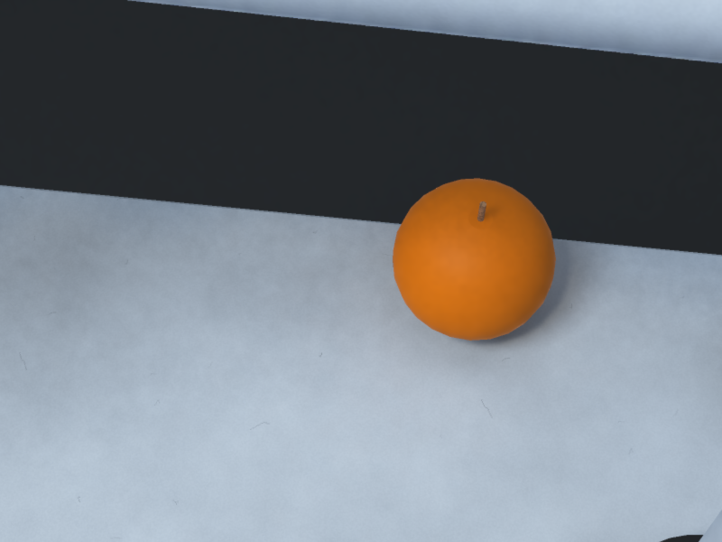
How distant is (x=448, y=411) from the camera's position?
521 millimetres

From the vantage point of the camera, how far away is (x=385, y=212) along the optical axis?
1522 millimetres

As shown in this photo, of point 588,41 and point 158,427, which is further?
point 158,427

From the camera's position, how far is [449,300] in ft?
1.63

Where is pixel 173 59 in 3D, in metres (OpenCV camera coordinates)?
(-0.236, -0.266, 1.635)

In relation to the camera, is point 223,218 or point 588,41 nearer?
point 588,41

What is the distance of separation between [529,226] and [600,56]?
3.934 feet

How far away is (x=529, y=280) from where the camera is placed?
1.632 feet

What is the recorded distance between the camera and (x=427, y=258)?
497 mm

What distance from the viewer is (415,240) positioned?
502 mm

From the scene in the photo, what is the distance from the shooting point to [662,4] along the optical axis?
185mm

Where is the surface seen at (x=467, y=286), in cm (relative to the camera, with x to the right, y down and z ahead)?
(4.0, 0.6, 49.2)

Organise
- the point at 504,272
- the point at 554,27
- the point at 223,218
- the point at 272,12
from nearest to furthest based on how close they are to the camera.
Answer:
the point at 554,27, the point at 272,12, the point at 504,272, the point at 223,218

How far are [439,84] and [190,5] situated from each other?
1.40m

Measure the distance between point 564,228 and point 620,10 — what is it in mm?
1341

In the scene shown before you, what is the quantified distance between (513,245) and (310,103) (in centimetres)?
113.3

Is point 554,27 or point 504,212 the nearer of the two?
point 554,27

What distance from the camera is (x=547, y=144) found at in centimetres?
157.7

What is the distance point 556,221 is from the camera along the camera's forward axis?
1.52 meters

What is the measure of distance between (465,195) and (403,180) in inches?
41.17

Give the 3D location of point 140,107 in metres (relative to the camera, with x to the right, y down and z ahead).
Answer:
(-0.271, -0.201, 1.596)

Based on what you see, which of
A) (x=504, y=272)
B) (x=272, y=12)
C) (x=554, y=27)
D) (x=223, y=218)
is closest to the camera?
(x=554, y=27)

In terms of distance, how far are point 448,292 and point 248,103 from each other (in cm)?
114.0
